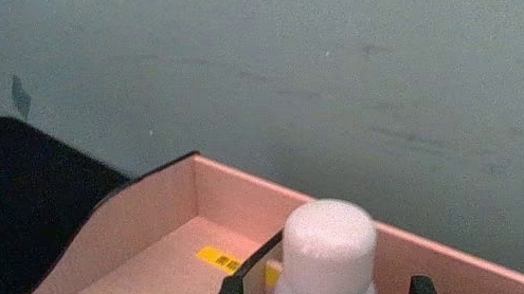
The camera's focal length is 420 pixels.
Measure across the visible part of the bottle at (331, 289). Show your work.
Actual size ≈ 4.2 cm
Endpoints: (273, 289), (376, 289)
Size in the image = 376 - 273 = 103 px
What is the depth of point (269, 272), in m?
0.235
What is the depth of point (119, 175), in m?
0.561
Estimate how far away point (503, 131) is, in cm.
26.6
